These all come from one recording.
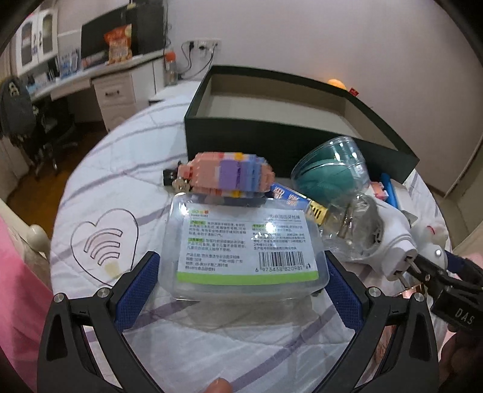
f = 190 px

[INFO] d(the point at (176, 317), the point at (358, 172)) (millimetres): 158
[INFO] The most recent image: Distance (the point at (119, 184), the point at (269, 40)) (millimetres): 1336
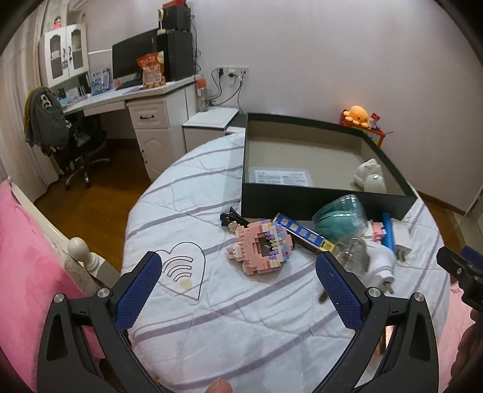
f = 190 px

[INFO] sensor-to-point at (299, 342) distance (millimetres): 124
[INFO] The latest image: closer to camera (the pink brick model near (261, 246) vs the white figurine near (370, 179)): pink brick model
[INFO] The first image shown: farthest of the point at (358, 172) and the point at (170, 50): point at (170, 50)
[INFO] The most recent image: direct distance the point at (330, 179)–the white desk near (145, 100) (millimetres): 1076
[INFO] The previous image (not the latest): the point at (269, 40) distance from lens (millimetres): 898
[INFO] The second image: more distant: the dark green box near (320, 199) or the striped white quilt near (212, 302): dark green box
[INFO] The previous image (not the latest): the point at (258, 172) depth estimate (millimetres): 98
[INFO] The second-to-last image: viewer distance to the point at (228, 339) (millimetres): 82
